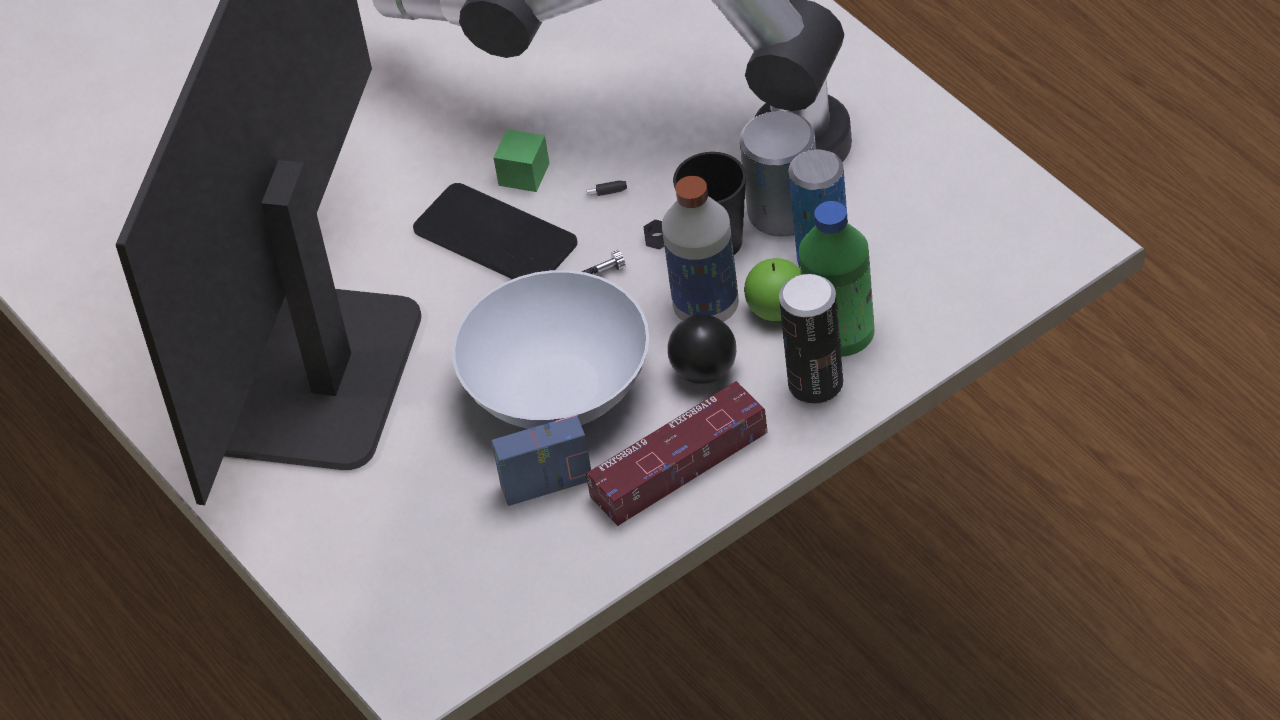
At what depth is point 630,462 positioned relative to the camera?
129.09 inches

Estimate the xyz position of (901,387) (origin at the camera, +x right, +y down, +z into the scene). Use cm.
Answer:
(25.0, 2.6, 335.4)

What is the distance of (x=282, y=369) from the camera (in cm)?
343.4

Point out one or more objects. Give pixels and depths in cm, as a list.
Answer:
- plug [608, 188]: 355.1 cm
- ball [702, 349]: 333.3 cm

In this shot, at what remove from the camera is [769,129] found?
11.294 ft

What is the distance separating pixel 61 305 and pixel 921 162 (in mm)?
879

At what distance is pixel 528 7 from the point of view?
345.9cm

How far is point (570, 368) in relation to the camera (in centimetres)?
340.6

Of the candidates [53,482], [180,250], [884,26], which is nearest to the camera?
[180,250]

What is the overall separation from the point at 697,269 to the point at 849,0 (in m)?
1.467

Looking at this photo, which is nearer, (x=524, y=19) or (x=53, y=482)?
(x=524, y=19)

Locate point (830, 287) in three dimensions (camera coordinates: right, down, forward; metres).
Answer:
(0.177, -0.068, 3.266)

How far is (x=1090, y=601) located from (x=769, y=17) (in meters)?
0.970

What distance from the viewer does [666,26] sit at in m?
3.711

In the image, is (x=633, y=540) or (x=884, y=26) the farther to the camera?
(x=884, y=26)

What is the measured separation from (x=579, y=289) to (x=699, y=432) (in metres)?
0.213

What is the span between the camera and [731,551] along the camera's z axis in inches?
163.89

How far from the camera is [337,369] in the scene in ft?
11.157
